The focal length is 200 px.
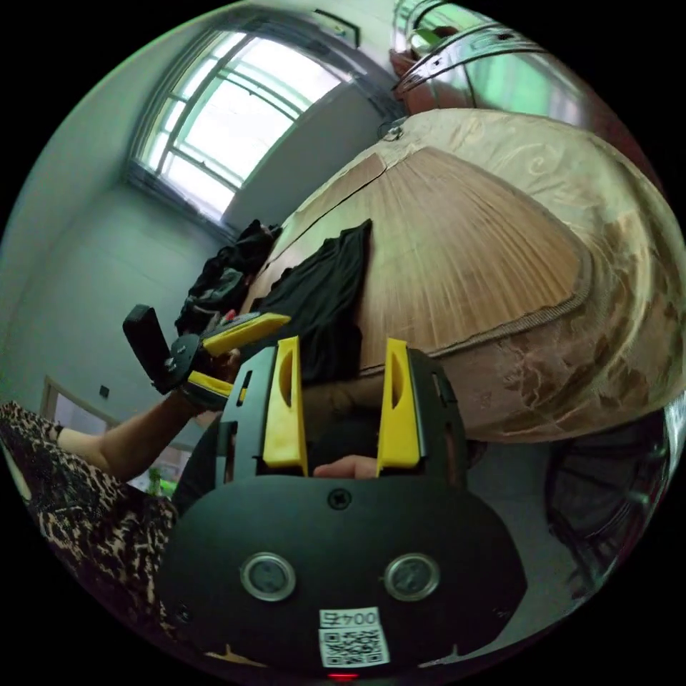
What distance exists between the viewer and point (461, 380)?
0.566ft

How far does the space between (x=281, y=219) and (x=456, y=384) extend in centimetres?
269.4

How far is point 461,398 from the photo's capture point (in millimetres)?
181

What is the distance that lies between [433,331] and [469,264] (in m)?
0.093

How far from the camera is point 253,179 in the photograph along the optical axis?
1.701 meters

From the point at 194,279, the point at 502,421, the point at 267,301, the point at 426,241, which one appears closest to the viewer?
the point at 502,421

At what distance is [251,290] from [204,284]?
1.372 feet

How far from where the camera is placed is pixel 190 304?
1125 mm

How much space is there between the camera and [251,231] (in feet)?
4.134

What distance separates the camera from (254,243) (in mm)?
1204

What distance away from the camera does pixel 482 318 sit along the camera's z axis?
15.6 cm

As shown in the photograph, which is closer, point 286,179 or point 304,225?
point 304,225

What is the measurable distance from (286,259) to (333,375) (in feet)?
2.407

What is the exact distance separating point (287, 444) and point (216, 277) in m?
1.427

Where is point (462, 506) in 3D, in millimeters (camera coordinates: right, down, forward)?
(33, 45, 40)

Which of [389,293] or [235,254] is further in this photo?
[235,254]

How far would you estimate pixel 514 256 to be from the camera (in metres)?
0.148

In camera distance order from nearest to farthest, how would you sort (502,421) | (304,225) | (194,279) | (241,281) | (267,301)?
(502,421) → (267,301) → (304,225) → (241,281) → (194,279)

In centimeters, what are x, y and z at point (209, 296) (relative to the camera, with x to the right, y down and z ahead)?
(-84.8, -32.8, 105.3)

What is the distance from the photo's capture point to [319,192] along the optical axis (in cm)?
121.8

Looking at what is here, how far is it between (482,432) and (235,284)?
4.251 feet

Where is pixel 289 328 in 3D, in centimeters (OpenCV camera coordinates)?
(-12.3, -4.5, 42.9)

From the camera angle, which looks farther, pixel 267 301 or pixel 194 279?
pixel 194 279
